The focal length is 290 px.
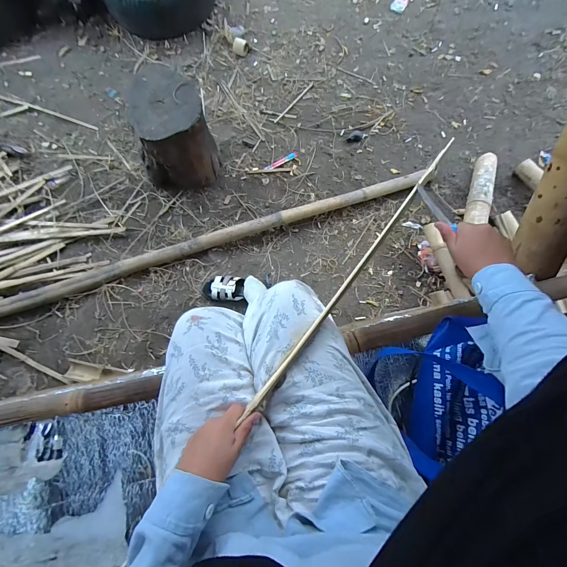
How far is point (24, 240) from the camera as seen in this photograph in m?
1.156

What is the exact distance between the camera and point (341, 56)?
4.594ft

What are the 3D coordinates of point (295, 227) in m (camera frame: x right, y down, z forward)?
(0.051, -0.244, 1.243)

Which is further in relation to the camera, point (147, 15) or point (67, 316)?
point (147, 15)

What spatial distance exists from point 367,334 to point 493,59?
1585mm

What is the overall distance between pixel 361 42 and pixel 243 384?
1698mm

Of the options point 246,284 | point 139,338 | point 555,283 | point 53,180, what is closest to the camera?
point 555,283

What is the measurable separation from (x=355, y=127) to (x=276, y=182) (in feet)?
1.491

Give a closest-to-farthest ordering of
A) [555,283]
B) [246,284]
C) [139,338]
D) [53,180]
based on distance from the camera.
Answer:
[555,283] < [246,284] < [139,338] < [53,180]

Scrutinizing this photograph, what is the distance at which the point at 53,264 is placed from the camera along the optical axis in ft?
3.852

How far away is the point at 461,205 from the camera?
4.033 feet

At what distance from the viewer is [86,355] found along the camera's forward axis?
107.3 centimetres

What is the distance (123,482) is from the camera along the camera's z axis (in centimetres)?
52.1

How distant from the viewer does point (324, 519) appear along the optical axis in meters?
0.368

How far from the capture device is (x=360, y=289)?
118.6 centimetres

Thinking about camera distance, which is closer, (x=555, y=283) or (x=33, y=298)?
(x=555, y=283)

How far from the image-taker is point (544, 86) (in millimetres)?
1255

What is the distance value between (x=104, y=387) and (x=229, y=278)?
63.2cm

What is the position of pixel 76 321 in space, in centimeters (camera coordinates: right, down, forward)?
(-80.8, 14.8, 111.2)

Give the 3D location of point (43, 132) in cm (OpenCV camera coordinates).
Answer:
(-114.4, -71.7, 135.6)

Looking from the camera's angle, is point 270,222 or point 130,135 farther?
point 130,135

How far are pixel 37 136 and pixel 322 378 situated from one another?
5.721 ft

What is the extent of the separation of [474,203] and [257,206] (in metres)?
0.869
